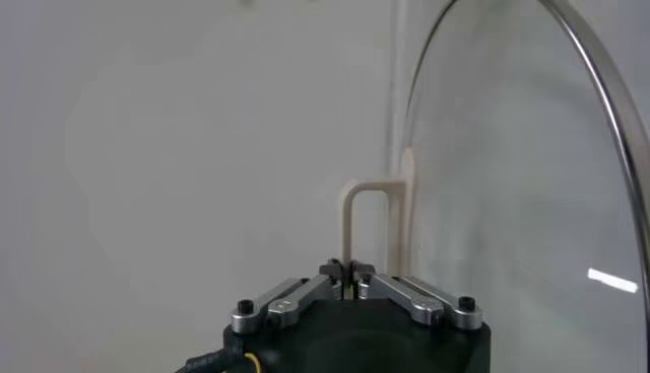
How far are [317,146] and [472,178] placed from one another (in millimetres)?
356

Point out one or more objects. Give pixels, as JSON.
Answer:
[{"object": "round clear glass cover", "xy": [507, 204]}]

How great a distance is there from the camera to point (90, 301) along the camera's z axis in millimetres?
593

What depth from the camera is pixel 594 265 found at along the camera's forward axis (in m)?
0.13

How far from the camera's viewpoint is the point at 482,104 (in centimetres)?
22.4

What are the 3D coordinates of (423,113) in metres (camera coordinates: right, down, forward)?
(0.103, -0.083, 0.362)

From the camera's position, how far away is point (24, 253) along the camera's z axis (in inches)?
22.42

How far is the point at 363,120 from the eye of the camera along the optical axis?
563mm

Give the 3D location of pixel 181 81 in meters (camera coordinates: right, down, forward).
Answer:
(-0.243, -0.178, 0.548)

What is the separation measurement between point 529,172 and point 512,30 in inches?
3.35

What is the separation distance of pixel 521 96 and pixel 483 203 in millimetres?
73

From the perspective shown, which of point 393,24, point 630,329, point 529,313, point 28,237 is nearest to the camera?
point 630,329

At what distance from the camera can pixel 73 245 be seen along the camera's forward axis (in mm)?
576

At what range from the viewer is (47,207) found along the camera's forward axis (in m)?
0.56

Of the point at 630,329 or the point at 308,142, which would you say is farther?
the point at 308,142

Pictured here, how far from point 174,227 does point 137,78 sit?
0.834ft

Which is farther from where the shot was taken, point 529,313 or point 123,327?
point 123,327

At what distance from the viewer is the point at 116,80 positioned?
1.750 ft
